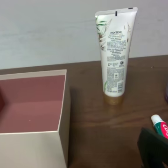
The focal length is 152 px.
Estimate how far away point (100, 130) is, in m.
0.307
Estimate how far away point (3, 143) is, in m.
0.217
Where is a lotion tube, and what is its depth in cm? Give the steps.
Location: (115, 51)
Edge pixels: (115, 9), (124, 89)
Apparent size = sqrt((124 - 115)^2 + (89 - 9)^2) = 81 px
True size: about 17.2 cm
Depth = focal length * true size / apparent size = 152 * 17.2 / 81 = 32.3 cm
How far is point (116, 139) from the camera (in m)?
0.285
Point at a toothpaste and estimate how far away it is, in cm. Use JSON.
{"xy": [165, 130], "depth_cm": 26.3}
